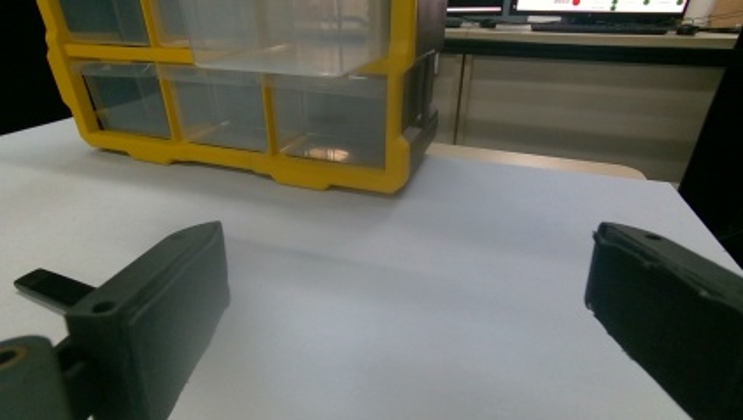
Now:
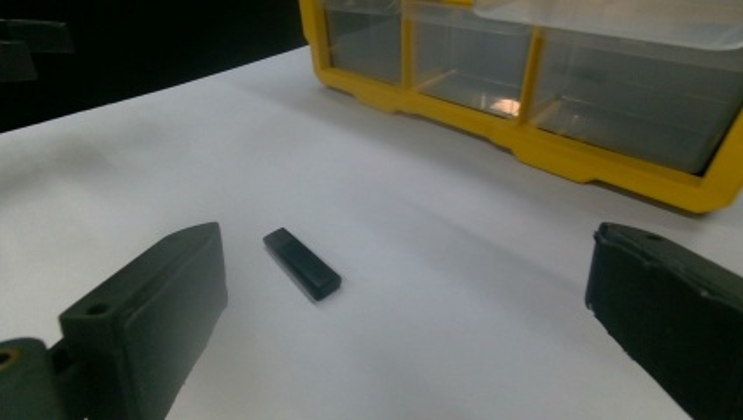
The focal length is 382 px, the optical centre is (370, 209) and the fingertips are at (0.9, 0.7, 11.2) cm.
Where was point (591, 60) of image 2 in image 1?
[325, 104]
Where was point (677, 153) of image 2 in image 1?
[374, 157]
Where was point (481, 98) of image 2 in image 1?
[240, 140]
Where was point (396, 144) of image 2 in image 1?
[172, 186]
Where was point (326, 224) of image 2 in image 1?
[94, 258]
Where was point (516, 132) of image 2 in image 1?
[271, 160]
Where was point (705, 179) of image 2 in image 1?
[386, 169]
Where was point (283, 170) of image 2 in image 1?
[43, 224]
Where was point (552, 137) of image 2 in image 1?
[298, 160]
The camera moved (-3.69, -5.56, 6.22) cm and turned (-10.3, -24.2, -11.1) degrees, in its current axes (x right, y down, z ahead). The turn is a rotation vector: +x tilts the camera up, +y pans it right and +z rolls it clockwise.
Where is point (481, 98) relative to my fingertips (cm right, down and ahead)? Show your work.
Match in image 1: (240, 140)
Lens distortion: small
Corrected for the turn = (240, 140) rotated by (10.3, 24.2, 11.1) degrees = (426, 61)
Disparity in x = 426 − 481 = -55 px
Pixels from centre = 426 − 370 = 56 px
Depth = (focal length × move right − pixels from centre × move ahead) / disparity = (382 × (-3.69) − 56 × 6.22) / (-55) = (-1409.58 − 348.32) / (-55) = -1757.9 / (-55) = 32.0 cm
Right of the camera = (x − centre x) × depth / focal length = (481 − 370) × 32.0 / 382 = 9.3 cm
Down from the camera = (y − centre y) × depth / focal length = (98 − 209) × 32.0 / 382 = -9.3 cm
Offset = (right, down, depth) − fingertips = (9.3, -9.3, 32.0) − (0.9, 0.7, 11.2) = (8.4, -10.0, 20.8) cm
Between the fingers? no
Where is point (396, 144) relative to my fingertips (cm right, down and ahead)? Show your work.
Match in image 1: (172, 186)
Lens distortion: small
Corrected for the turn = (172, 186) rotated by (10.3, 24.2, 11.1) degrees = (359, 101)
Disparity in y = 101 − 144 = -43 px
Pixels from centre = 101 − 209 = -108 px
Depth = (focal length × move down − pixels from centre × move ahead) / disparity = (382 × (-5.56) − (-108) × 6.22) / (-43) = (-2123.92 − (-671.76)) / (-43) = -1452.16 / (-43) = 33.8 cm
Right of the camera = (x − centre x) × depth / focal length = (396 − 370) × 33.8 / 382 = 2.3 cm
Down from the camera = (y − centre y) × depth / focal length = (144 − 209) × 33.8 / 382 = -5.8 cm
Offset = (right, down, depth) − fingertips = (2.3, -5.8, 33.8) − (0.9, 0.7, 11.2) = (1.4, -6.5, 22.6) cm
Between the fingers? no
